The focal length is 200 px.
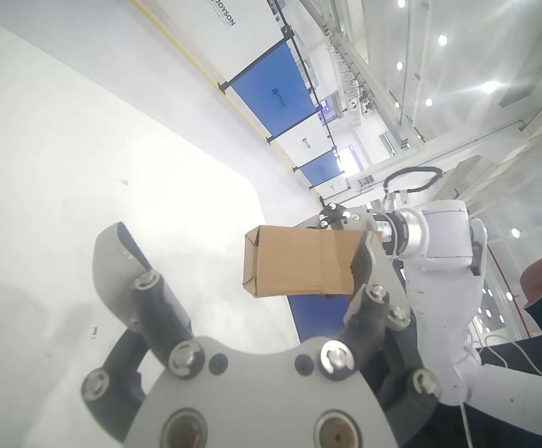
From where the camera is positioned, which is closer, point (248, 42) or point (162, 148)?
point (162, 148)

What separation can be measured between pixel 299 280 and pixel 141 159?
0.34m

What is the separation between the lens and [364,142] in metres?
6.18

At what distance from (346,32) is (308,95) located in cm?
369.9

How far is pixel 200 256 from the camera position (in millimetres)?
381

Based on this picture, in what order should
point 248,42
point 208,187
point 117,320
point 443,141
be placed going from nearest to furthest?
point 117,320 → point 208,187 → point 248,42 → point 443,141

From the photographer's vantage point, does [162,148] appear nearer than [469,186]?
Yes

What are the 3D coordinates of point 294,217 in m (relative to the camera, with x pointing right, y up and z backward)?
(0.577, 0.129, -3.688)

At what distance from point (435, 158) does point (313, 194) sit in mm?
3041

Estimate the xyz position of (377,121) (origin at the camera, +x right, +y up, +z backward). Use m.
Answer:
(3.498, 3.104, -6.024)

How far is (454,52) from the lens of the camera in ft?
11.51

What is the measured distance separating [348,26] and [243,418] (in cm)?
739.8

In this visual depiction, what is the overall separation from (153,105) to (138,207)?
1687 mm

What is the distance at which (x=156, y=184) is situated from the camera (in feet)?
1.18

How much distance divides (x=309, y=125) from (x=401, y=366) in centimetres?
439.3

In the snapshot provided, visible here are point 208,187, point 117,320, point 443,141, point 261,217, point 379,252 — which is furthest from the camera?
point 443,141

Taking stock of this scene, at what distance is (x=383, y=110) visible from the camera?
5.41 m

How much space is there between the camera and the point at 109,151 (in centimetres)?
30.1

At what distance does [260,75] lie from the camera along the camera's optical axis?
2.88m

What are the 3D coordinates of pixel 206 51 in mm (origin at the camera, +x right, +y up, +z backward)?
(-730, 2238, -2522)

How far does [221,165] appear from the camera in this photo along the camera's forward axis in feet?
1.99

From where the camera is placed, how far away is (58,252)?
0.20m

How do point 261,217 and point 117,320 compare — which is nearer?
point 117,320
